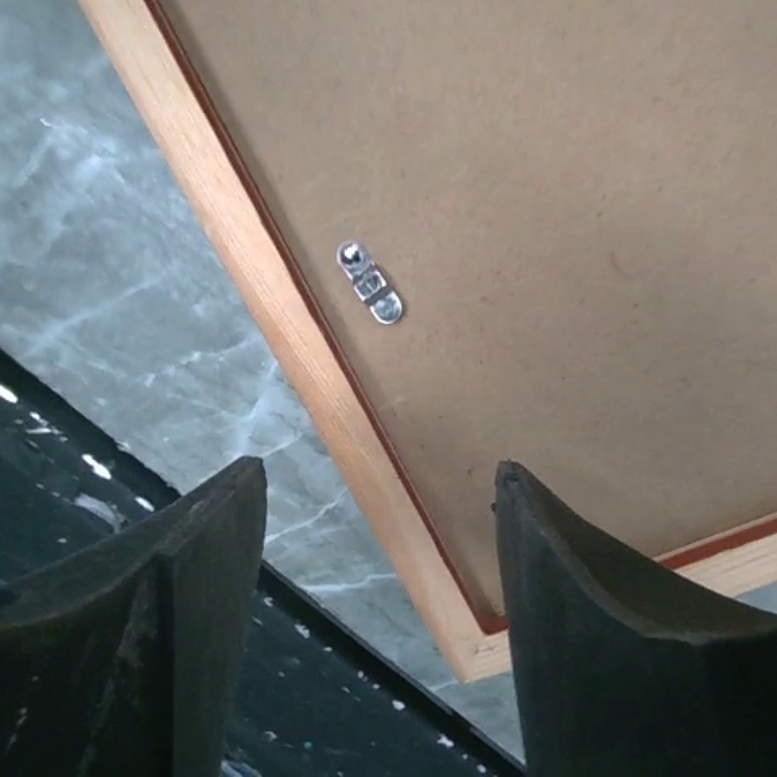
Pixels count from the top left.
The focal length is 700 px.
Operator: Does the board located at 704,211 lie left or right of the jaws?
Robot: Right, as far as I can tell.
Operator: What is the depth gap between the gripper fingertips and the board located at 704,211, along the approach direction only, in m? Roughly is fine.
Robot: 0.06 m more.
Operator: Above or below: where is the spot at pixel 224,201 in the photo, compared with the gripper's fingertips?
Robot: In the photo, the spot at pixel 224,201 is above the gripper's fingertips.
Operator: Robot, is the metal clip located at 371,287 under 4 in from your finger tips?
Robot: yes
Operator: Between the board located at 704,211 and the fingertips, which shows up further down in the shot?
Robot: In the shot, the fingertips appear further down.
